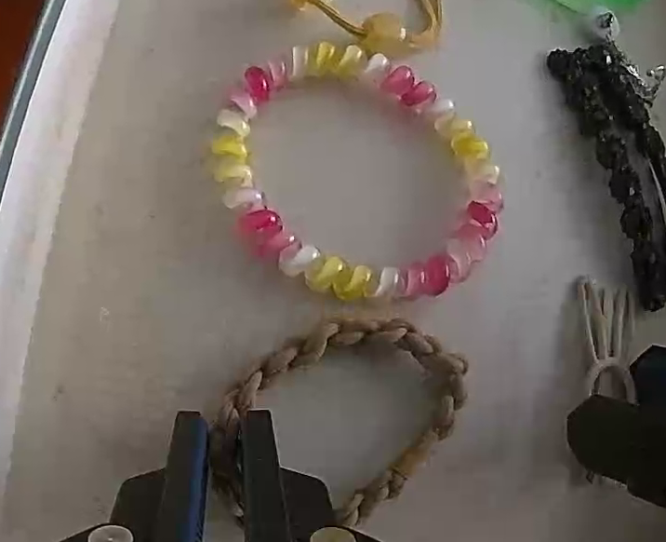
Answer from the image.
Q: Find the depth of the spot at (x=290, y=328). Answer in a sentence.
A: The spot at (x=290, y=328) sits about 0.135 meters away.
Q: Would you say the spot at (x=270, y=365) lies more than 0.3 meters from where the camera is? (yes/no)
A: No.
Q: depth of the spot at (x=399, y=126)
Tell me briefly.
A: Looks like 0.147 meters.
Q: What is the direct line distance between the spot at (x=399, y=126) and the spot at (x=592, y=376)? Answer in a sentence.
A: It's about 0.084 meters.
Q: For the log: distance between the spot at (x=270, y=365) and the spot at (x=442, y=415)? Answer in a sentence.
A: That's roughly 0.043 meters.
